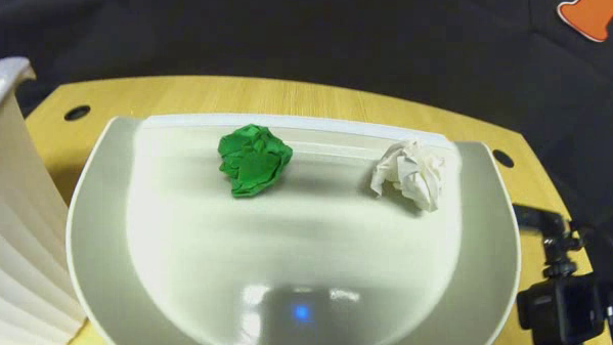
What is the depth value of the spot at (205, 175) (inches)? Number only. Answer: 7.1
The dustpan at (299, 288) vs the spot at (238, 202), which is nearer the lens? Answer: dustpan at (299, 288)
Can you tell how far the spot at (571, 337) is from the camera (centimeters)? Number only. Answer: 14.8
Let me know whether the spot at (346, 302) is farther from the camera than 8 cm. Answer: yes
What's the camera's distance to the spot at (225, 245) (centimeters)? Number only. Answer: 16.1
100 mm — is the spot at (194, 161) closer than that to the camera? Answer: no
